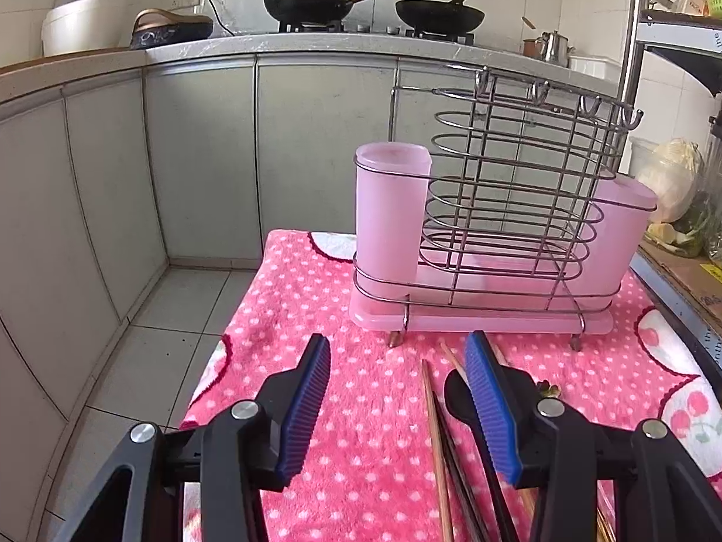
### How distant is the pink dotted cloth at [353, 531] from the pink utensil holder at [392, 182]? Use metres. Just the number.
0.242

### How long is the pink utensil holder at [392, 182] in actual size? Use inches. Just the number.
5.3

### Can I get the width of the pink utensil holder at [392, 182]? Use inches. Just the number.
2.1

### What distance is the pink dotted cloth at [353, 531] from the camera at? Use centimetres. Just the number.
17.2

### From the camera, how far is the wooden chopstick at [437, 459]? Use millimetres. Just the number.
222

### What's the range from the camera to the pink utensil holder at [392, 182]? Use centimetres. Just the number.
26.1

